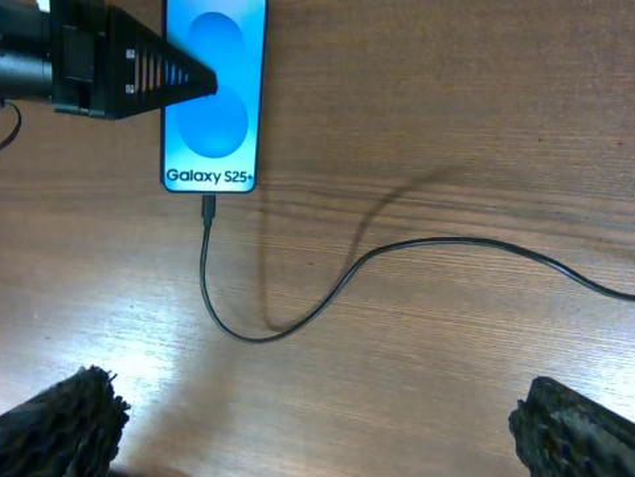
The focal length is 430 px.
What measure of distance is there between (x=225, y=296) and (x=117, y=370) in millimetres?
170

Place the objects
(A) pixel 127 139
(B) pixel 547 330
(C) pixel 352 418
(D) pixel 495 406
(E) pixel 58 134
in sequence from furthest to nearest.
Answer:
(E) pixel 58 134 → (A) pixel 127 139 → (C) pixel 352 418 → (D) pixel 495 406 → (B) pixel 547 330

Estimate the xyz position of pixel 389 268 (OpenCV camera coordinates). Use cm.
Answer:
(5.7, 2.4, 34.0)

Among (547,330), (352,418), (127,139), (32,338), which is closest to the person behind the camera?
(547,330)

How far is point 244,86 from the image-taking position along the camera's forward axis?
1.079 feet

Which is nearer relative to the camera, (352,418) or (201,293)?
(352,418)

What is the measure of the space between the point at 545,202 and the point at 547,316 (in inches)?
3.25

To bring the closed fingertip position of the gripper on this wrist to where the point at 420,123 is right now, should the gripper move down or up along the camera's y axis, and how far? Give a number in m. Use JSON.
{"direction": "up", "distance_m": 0.118}

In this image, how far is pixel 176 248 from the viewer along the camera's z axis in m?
0.406

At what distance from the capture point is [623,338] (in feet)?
0.959

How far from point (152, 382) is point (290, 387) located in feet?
0.516

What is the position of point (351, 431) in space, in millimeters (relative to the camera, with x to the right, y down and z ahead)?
(30, 170, 378)

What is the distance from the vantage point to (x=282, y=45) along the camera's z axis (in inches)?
13.27

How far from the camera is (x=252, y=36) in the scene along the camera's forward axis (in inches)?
12.63

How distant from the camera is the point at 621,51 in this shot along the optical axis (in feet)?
0.866

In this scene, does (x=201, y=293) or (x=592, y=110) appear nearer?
(x=592, y=110)

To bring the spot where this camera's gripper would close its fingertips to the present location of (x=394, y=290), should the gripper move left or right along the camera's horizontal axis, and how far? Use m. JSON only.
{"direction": "right", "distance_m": 0.061}

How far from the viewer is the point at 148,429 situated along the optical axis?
0.462 meters

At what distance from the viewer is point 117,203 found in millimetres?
421

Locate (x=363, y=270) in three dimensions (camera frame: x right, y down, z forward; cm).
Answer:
(3.7, 2.6, 34.7)

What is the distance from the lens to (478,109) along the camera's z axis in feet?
0.976

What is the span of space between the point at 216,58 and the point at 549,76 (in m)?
0.235

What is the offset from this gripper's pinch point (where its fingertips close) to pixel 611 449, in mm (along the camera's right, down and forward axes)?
(45, -2, -29)

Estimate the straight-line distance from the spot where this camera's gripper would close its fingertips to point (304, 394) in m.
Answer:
0.311

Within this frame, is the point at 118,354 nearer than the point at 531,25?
No

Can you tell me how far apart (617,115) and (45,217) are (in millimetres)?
520

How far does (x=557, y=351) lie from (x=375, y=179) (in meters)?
0.184
